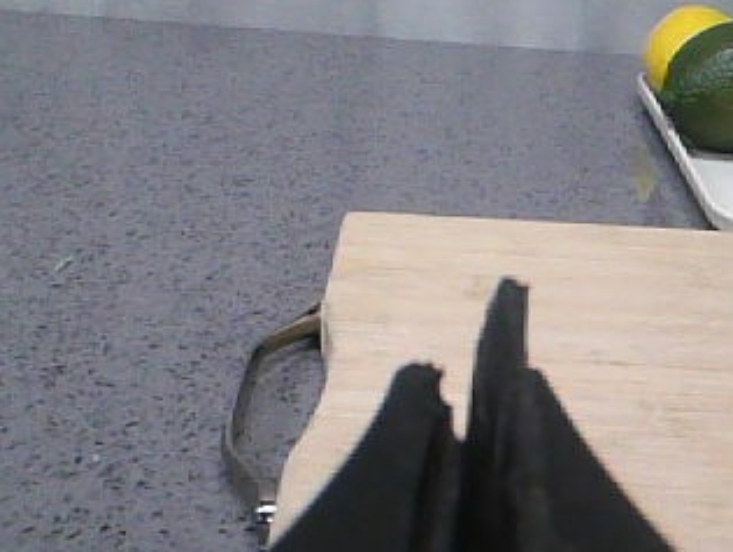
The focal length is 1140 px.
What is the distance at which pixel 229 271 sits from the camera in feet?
1.32

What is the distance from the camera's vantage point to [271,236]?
0.43m

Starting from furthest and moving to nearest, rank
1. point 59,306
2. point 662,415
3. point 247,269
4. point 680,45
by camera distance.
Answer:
point 680,45, point 247,269, point 59,306, point 662,415

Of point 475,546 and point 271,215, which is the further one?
point 271,215

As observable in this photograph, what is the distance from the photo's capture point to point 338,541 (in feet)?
0.27

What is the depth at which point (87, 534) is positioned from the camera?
26.9 centimetres

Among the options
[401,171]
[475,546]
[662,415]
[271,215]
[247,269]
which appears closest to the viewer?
[475,546]

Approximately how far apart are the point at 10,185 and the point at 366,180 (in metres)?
0.14

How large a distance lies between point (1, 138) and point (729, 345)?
13.41 inches

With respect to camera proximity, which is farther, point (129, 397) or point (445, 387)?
point (129, 397)

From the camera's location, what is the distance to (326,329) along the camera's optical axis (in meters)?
0.33

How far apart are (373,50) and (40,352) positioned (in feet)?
1.39

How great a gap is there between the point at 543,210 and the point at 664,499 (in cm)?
22.3

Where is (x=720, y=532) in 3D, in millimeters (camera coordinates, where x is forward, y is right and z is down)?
(250, 78, 56)

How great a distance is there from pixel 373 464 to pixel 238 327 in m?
0.27

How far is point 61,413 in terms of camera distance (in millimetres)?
316

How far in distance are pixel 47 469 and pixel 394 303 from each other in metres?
0.11

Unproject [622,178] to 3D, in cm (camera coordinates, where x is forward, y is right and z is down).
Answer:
(51.0, 11.6, -4.4)

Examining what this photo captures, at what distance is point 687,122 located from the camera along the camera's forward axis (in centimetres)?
52.7

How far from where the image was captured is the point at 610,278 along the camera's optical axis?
1.208 feet

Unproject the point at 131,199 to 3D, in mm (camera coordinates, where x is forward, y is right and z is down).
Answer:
(461, -92, -31)

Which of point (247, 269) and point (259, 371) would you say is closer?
point (259, 371)

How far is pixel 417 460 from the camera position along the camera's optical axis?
0.10 meters
